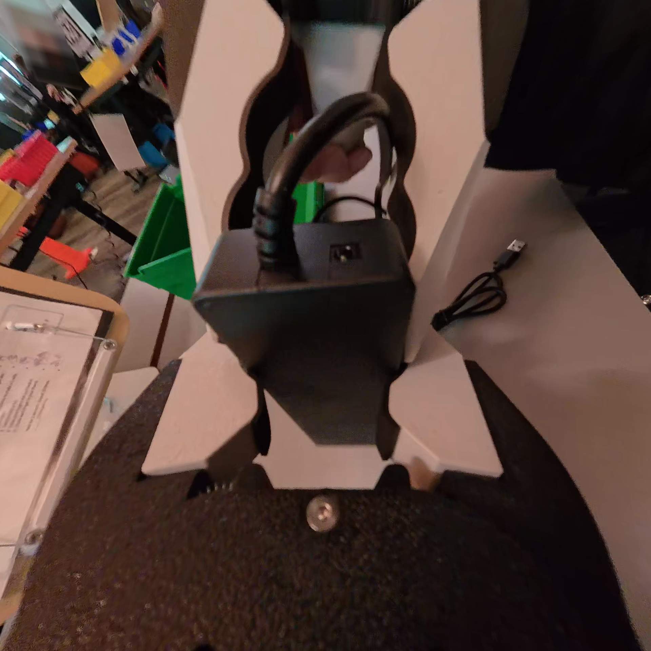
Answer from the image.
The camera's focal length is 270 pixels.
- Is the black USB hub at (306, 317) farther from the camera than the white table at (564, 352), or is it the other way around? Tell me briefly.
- The white table lies farther out.
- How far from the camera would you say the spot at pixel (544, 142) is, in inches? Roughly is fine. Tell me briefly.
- Roughly 8in.
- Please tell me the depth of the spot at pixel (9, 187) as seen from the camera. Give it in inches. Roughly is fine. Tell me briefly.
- About 55in.
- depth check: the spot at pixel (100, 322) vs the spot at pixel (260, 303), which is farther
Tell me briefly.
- the spot at pixel (100, 322)
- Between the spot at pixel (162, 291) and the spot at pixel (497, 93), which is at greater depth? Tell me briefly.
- Looks like the spot at pixel (162, 291).
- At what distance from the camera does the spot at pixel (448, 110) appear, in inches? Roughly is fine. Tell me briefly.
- About 3in from the camera.
